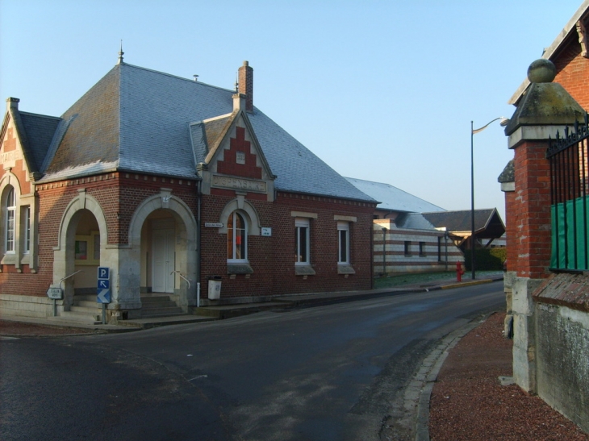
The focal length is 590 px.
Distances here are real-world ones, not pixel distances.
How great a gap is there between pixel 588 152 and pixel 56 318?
54.8 ft

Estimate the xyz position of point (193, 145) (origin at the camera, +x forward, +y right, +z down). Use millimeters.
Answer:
(20172, -3482, -2581)

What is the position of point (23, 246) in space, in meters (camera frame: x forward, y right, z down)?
(20.80, -9.60, 0.92)

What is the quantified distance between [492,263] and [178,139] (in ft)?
94.6

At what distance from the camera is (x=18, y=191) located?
2080 centimetres

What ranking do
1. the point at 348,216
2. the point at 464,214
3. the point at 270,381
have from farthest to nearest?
1. the point at 464,214
2. the point at 348,216
3. the point at 270,381

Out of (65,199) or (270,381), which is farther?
(65,199)

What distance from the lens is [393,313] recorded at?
55.7 feet

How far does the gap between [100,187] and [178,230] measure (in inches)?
109

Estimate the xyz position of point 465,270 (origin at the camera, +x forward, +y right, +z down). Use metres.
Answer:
(41.41, 12.10, 3.53)

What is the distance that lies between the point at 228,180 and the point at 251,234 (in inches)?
84.5

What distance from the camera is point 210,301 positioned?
18781mm

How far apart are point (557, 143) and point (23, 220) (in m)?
18.7

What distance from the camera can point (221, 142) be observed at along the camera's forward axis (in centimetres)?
1922

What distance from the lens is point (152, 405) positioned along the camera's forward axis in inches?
290

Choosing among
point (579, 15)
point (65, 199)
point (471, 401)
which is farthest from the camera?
point (65, 199)

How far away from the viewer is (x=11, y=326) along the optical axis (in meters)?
17.3

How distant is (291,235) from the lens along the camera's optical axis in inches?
877

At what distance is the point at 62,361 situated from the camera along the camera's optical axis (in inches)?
410

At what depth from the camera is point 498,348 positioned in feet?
34.8

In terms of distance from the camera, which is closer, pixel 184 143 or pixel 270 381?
pixel 270 381

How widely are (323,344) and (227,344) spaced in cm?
200

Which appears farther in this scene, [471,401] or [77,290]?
[77,290]
